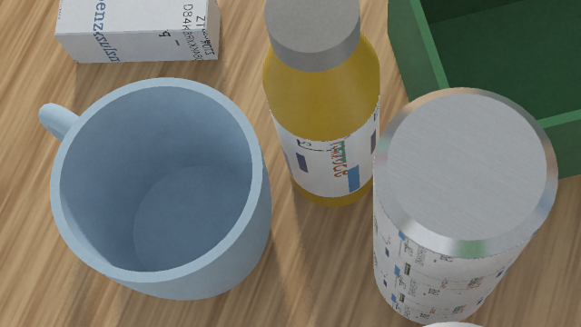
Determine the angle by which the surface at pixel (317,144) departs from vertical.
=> 0°
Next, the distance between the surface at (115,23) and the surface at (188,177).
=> 83 mm
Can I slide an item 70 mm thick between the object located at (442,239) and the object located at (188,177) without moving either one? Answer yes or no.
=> No
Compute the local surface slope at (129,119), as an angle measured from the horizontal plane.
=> 88°
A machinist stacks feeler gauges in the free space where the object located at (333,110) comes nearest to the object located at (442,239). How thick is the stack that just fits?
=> 19 mm
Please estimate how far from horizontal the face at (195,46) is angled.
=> 90°
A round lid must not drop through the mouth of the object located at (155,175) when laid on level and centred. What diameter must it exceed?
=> 75 mm
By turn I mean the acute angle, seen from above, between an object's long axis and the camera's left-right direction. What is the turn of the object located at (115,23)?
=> 1°
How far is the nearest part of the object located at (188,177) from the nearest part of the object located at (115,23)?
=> 48 mm
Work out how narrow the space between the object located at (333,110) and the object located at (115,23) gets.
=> 62 mm
